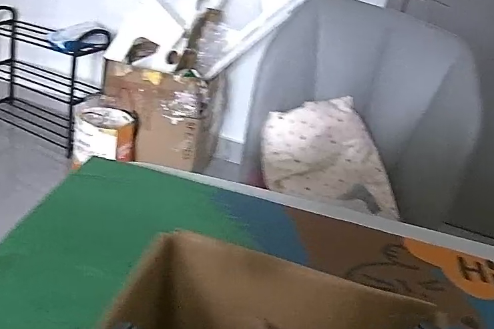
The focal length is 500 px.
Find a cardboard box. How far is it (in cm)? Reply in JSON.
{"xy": [199, 297], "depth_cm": 27.9}
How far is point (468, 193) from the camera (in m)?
2.083
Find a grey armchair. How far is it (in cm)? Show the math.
Location: (410, 77)
Edge pixels: (255, 80), (478, 135)
Size in the image = sqrt((478 - 255)^2 + (135 - 80)^2) = 230 px
Actual size ≈ 46.6 cm
Distance from the camera = focal length * actual size / size in the image = 500 * 46.6 / 230 = 101.3 cm
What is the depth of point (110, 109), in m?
1.767
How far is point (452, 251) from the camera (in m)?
0.524
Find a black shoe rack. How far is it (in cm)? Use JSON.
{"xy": [39, 104], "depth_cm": 217.2}
